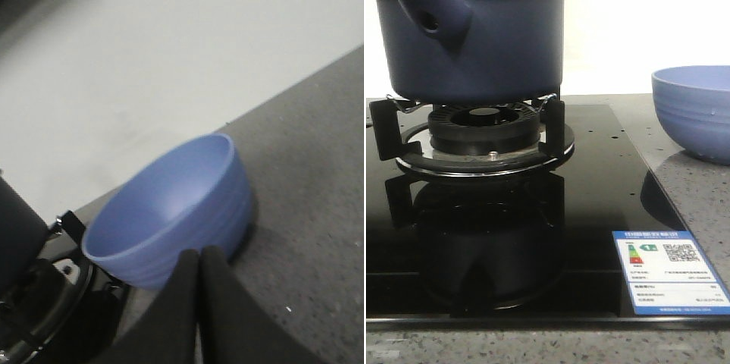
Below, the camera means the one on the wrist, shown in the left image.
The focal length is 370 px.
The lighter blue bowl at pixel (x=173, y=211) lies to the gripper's left.
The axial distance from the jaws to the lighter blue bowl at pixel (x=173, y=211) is 23.7 centimetres.
